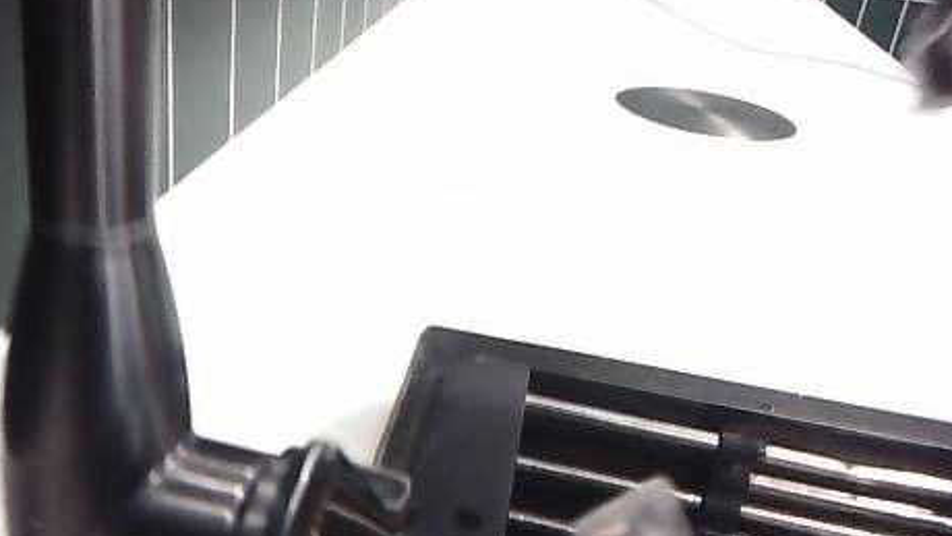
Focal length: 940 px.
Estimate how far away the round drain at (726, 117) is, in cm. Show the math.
Actual span ≈ 16.8 cm
Endpoints: (617, 96), (796, 131)
Apparent span = √((796 − 617)² + (131 − 96)²) = 182 px
Depth = focal length × actual span / apparent span = 940 × 16.8 / 182 = 86.8 cm
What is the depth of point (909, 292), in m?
0.572
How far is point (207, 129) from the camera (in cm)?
46.3
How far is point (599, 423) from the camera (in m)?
0.417
